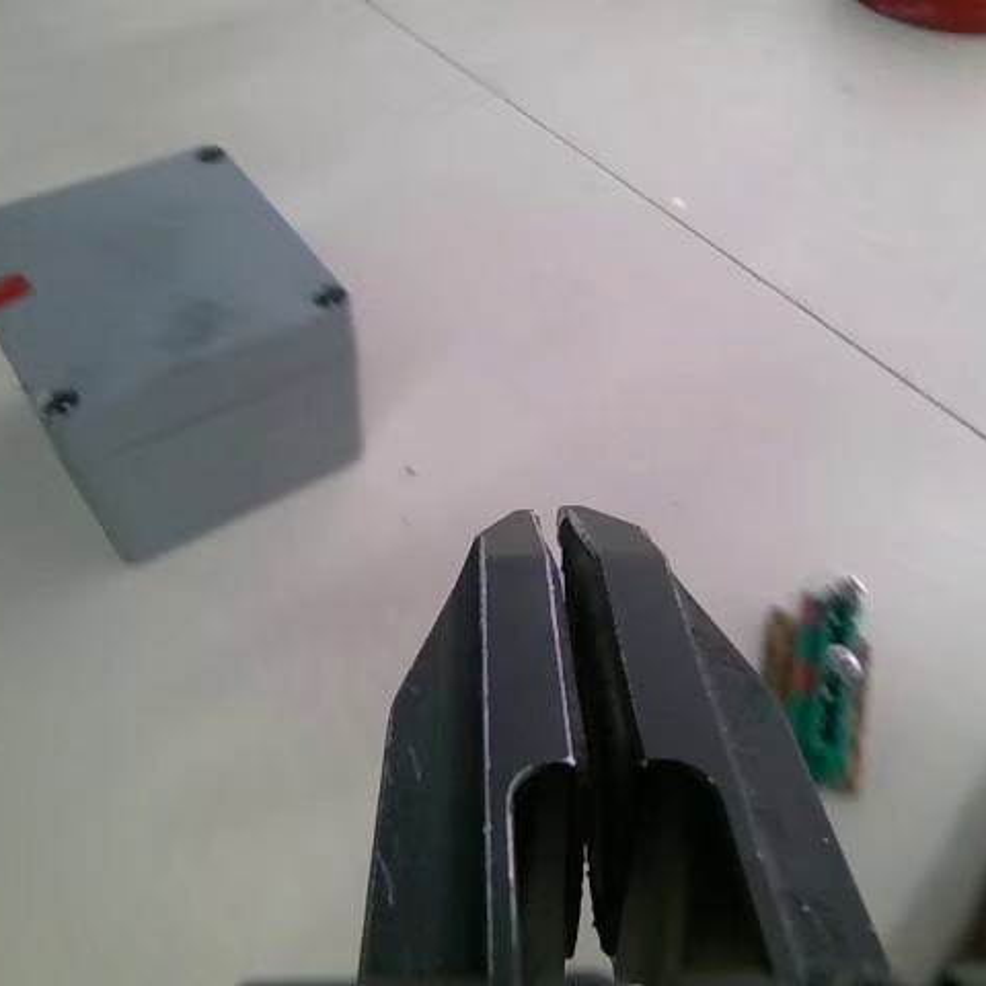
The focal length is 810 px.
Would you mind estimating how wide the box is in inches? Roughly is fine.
I'd say 3 inches.
